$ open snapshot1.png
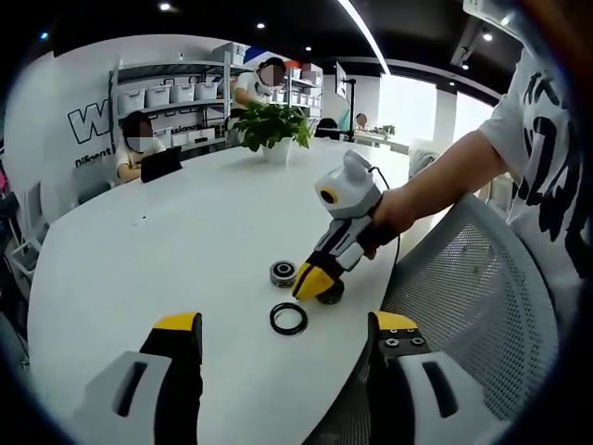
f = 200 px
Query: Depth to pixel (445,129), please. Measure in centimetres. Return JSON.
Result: {"result_cm": 347.6}
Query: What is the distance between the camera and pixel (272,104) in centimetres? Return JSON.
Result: {"result_cm": 78.2}
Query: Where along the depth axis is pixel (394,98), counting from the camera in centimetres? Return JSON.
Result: {"result_cm": 392.3}
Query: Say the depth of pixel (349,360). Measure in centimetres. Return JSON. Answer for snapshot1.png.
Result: {"result_cm": 18.6}
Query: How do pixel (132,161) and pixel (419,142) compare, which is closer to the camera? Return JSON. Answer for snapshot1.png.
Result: {"result": "pixel (132,161)"}
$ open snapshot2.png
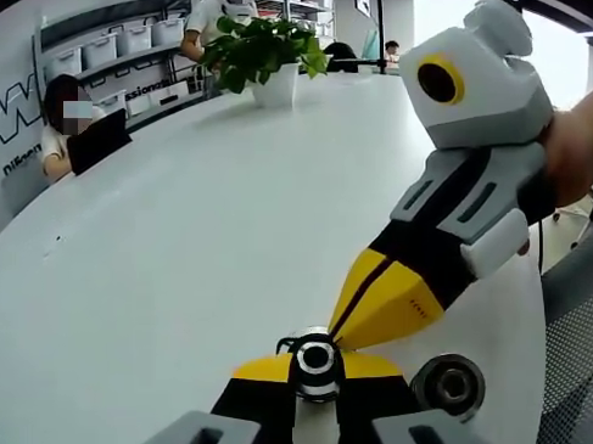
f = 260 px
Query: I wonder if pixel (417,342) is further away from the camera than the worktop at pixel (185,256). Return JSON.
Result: {"result": false}
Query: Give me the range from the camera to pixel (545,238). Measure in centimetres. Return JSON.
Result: {"result_cm": 18.5}
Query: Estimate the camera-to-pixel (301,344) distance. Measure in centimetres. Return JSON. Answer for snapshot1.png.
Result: {"result_cm": 20.5}
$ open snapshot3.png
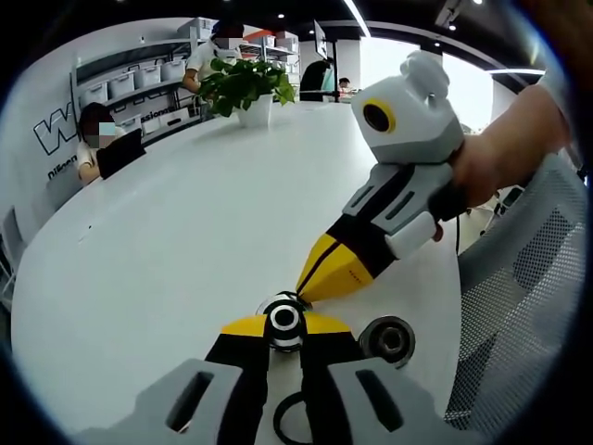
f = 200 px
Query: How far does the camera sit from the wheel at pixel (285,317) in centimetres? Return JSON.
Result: {"result_cm": 12.4}
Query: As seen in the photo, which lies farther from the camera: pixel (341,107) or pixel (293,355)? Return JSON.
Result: {"result": "pixel (341,107)"}
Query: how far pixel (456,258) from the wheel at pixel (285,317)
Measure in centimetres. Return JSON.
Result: {"result_cm": 20.6}
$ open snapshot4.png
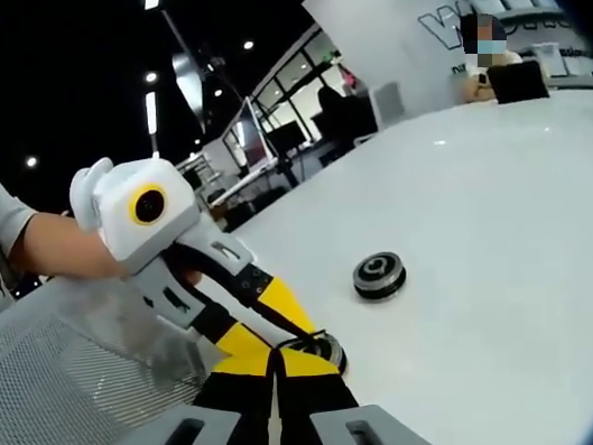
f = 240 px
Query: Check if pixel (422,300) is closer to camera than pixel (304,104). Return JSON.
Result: {"result": true}
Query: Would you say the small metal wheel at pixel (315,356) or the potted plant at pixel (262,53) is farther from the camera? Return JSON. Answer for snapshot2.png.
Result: {"result": "potted plant"}
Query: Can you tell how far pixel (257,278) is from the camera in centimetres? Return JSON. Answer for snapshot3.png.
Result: {"result_cm": 17.3}
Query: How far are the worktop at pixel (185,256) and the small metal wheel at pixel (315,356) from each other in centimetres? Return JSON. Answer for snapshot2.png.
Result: {"result_cm": 16.0}
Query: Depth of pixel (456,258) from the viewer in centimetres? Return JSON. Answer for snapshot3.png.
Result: {"result_cm": 17.0}
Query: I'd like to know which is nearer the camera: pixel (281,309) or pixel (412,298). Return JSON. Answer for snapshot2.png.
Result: {"result": "pixel (412,298)"}
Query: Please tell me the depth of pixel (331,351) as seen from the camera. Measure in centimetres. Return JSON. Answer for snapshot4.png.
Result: {"result_cm": 12.8}
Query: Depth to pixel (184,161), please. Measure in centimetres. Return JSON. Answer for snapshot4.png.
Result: {"result_cm": 441.2}
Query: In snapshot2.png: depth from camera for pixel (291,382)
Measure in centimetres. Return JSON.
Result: {"result_cm": 8.4}
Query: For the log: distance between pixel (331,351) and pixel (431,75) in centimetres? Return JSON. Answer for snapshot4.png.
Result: {"result_cm": 262.5}
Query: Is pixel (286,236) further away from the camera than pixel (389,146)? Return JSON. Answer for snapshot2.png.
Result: {"result": false}
